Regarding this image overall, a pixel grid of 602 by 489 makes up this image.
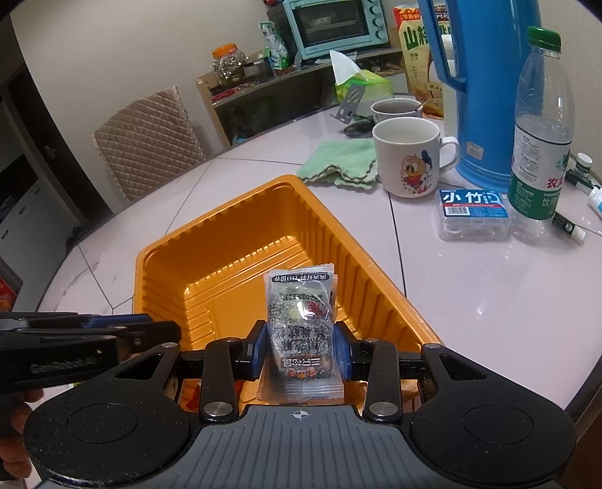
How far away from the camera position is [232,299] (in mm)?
305

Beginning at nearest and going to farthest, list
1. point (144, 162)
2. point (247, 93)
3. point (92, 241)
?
point (92, 241)
point (247, 93)
point (144, 162)

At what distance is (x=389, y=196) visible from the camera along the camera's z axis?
0.351 meters

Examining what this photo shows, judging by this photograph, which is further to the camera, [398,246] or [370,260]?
[398,246]

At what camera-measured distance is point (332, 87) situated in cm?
109.2

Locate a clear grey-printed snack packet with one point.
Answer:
(301, 301)

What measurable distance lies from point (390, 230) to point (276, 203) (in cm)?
13.7

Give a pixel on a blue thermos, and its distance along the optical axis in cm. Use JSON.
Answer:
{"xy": [485, 94], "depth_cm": 22.7}

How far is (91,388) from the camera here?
5.2cm

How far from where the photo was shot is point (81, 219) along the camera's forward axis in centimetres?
248.3

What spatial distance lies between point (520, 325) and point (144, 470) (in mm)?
278

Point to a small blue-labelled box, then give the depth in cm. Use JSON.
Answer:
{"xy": [472, 213], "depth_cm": 25.2}

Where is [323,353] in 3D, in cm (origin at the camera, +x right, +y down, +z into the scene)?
(1.1, 4.4, 12.9)

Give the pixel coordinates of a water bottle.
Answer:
(542, 132)

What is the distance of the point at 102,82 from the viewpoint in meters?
0.887

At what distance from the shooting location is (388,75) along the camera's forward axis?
40.09 inches

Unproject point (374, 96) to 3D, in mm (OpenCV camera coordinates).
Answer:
(145, -320, 472)

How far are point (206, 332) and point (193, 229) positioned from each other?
11.9 centimetres

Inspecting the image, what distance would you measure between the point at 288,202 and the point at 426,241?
0.163 meters

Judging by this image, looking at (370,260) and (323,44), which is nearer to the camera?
(370,260)

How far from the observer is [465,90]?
0.817 ft
